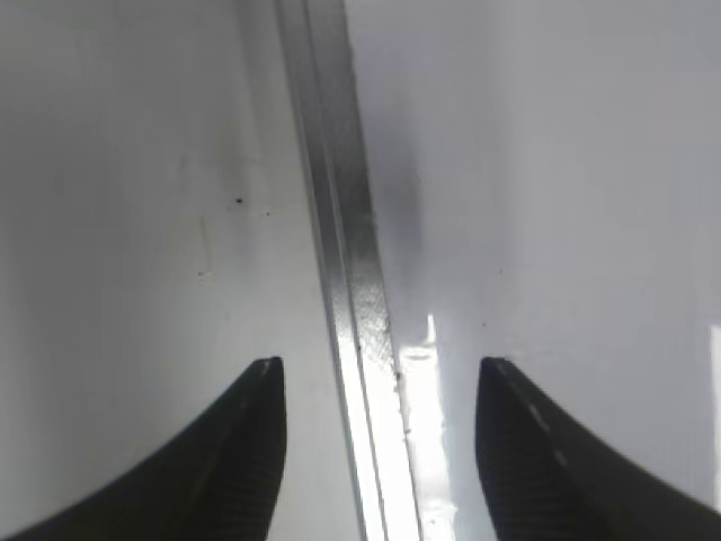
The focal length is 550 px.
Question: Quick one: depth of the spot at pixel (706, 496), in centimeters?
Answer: The depth is 18.7 centimeters.

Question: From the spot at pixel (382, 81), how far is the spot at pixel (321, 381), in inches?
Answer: I get 3.7 inches.

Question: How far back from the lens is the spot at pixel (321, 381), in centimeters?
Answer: 17.6 centimeters from the camera.

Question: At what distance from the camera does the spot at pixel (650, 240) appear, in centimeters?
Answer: Approximately 17.3 centimeters.

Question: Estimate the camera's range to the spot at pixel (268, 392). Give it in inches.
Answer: Looks like 4.0 inches.

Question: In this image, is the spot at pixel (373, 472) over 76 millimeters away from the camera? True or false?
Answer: True

